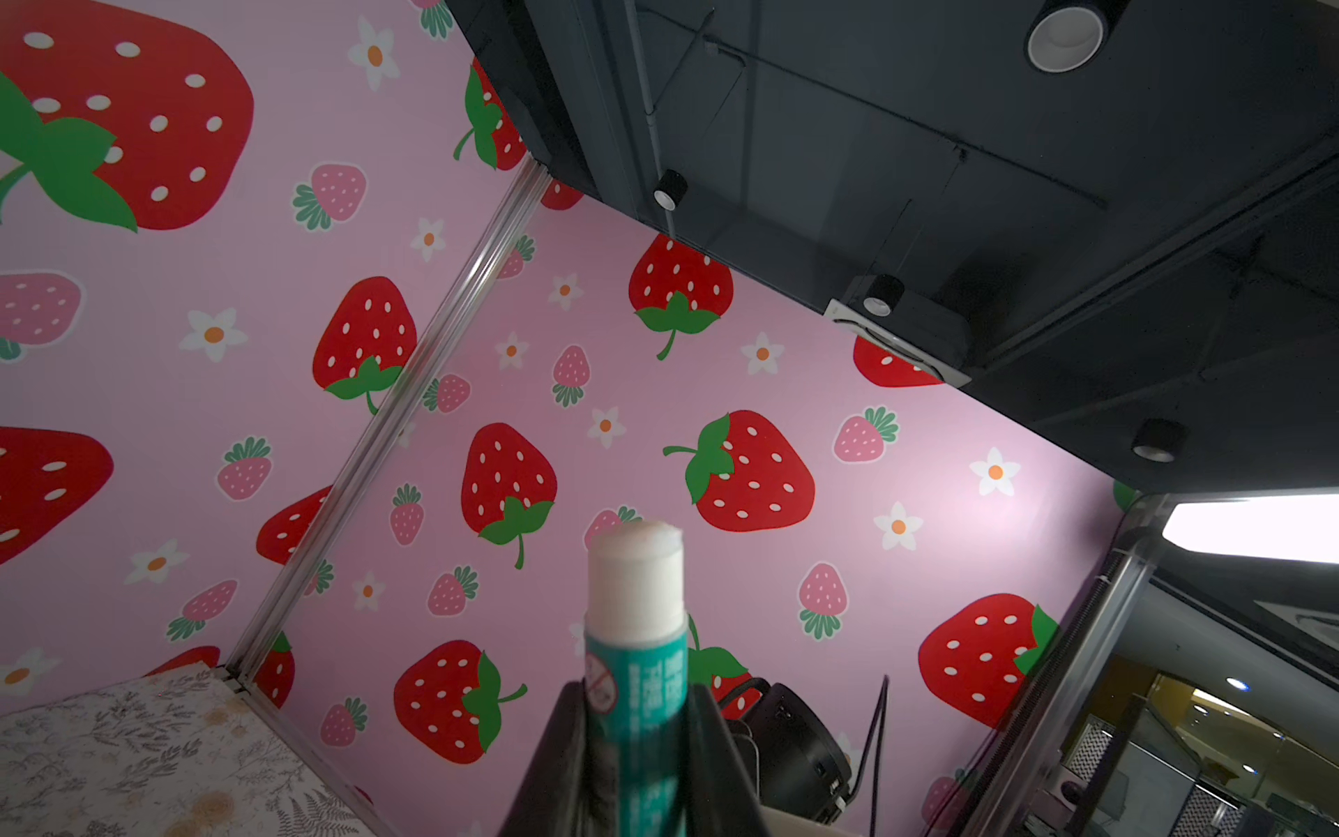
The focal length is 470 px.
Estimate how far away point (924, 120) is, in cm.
227.4
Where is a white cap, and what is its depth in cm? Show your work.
Location: (653, 614)
Opposite edges: (588, 583), (683, 583)
Apparent span = 683 - 588 = 95 px
True span: about 1.4 cm
Distance from the camera = focal length * true span / apparent span = 470 * 1.4 / 95 = 6.9 cm
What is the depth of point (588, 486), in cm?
71.5
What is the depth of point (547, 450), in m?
0.736
